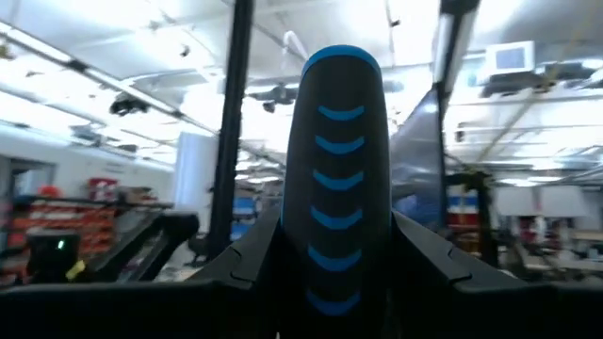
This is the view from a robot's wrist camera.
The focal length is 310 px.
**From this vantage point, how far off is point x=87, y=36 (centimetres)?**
It's about 301.3 cm away.

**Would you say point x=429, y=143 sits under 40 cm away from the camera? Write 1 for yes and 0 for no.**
0

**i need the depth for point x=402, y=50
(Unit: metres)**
Close to 2.993 m.

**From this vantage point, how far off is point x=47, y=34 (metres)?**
Its depth is about 3.020 m.

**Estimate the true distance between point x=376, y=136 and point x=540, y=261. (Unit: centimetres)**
My estimate is 244.1 cm.

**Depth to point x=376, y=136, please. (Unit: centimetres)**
I'd estimate 8.7 cm.

